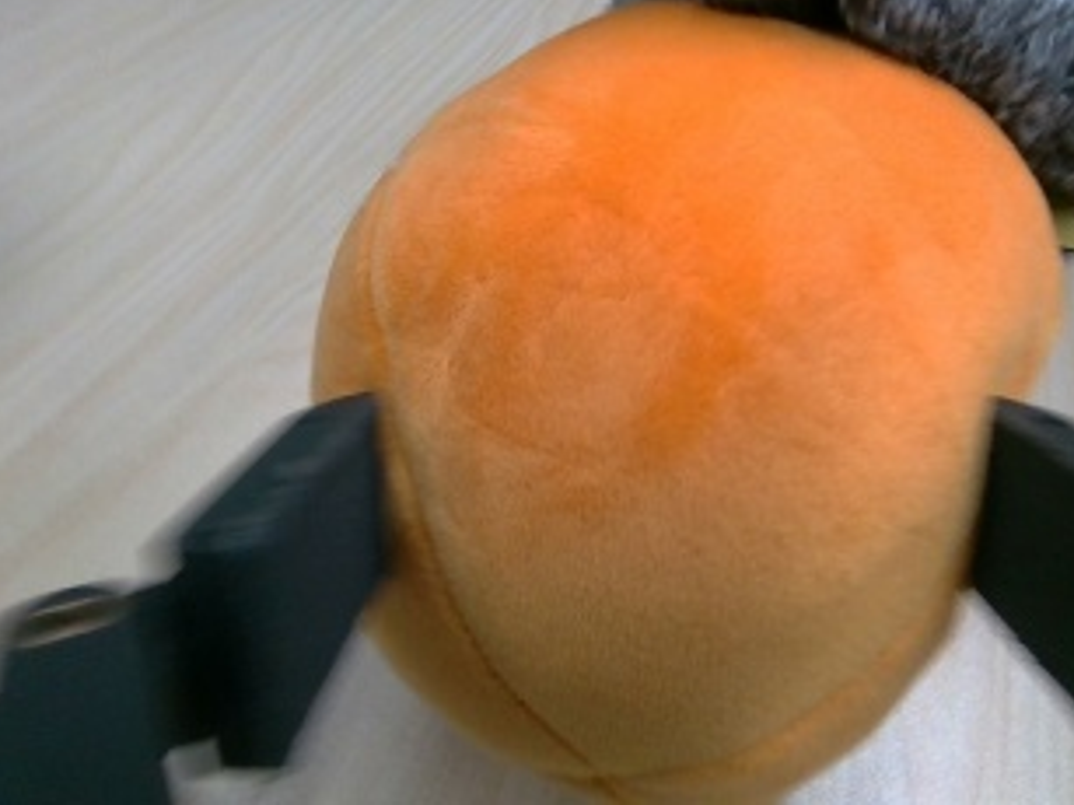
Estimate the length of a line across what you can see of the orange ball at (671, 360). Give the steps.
Actual size ≈ 9.6 cm
Opposite edges: (527, 760), (791, 30)
Size in the image = sqrt((791 - 527)^2 + (760 - 30)^2) = 776 px
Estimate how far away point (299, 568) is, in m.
0.063
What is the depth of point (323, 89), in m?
0.319
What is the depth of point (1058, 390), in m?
0.216
